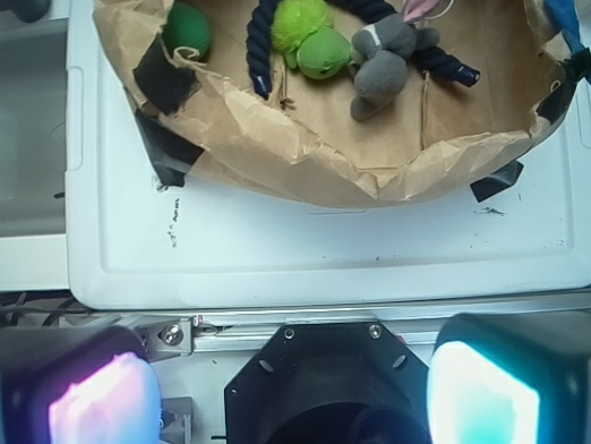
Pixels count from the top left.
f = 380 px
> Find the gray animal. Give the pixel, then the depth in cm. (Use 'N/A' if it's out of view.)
[383, 63], 22.8 cm
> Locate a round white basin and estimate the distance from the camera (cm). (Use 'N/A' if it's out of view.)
N/A
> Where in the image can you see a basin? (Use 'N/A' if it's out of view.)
[6, 144]
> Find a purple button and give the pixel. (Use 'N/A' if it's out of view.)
N/A
